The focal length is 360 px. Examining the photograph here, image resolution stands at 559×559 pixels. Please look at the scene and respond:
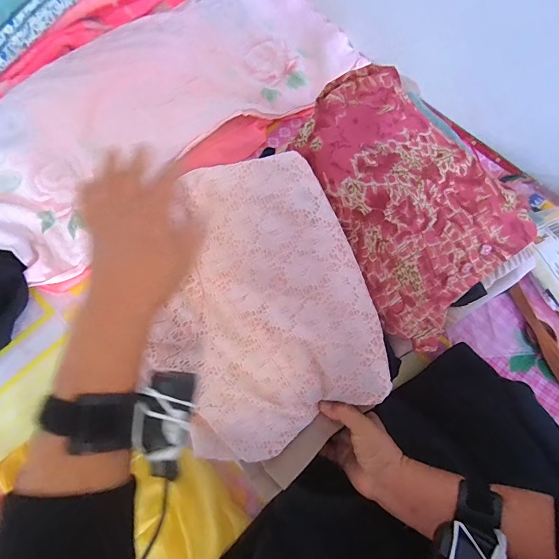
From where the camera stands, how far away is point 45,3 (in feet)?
1.848

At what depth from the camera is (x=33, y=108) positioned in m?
0.543

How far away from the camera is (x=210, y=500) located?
0.438 metres

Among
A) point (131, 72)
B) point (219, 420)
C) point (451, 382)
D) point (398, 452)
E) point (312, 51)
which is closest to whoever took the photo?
point (219, 420)

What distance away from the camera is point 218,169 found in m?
0.385

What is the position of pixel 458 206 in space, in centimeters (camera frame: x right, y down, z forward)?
(19.2, -7.8, 38.4)

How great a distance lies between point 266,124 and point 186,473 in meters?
0.536

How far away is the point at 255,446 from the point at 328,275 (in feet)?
0.602

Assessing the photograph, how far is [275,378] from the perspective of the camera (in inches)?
14.39

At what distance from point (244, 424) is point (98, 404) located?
155mm

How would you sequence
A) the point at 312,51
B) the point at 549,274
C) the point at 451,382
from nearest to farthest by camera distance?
1. the point at 451,382
2. the point at 549,274
3. the point at 312,51

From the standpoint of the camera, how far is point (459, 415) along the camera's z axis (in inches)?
17.05

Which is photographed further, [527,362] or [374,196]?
[527,362]

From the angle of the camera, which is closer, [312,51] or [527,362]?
[527,362]

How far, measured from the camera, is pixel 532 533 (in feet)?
1.032

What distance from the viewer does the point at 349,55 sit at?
657 mm

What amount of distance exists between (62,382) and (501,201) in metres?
0.428

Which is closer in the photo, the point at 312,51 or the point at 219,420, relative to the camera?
the point at 219,420

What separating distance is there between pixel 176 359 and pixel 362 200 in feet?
0.835

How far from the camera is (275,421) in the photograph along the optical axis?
363 mm

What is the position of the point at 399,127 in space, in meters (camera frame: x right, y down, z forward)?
(0.135, -0.170, 0.403)

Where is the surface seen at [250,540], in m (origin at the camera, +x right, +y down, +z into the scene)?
(-0.033, 0.304, 0.423)
